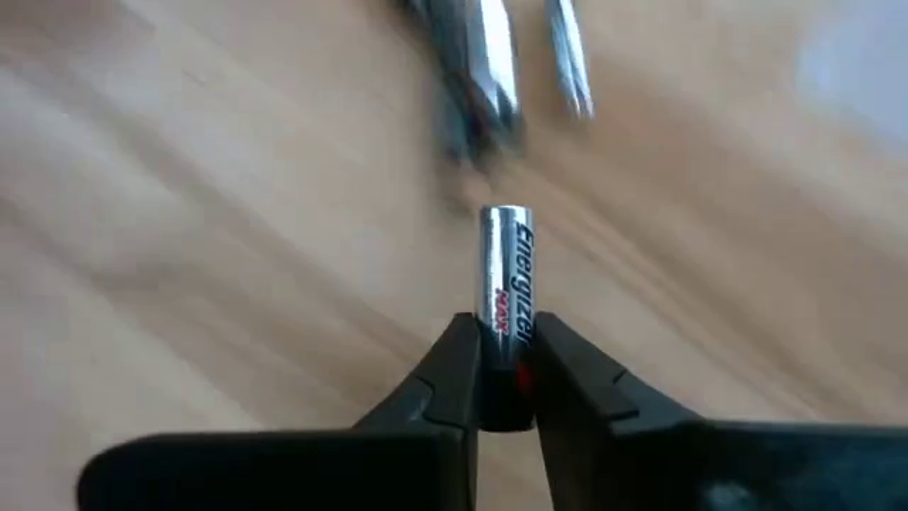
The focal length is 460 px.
Based on the wrist camera, what up or down move of the end effector aligns it with the silver Energizer battery seen at <505, 277>? Measure in cm. No need to be exact. Reply in plain English.
2 cm up in the tool frame.
Find the depth of the silver Energizer battery seen at <505, 277>. Measure in cm. No need to be exact. Reply in plain English.
Looks like 10 cm.
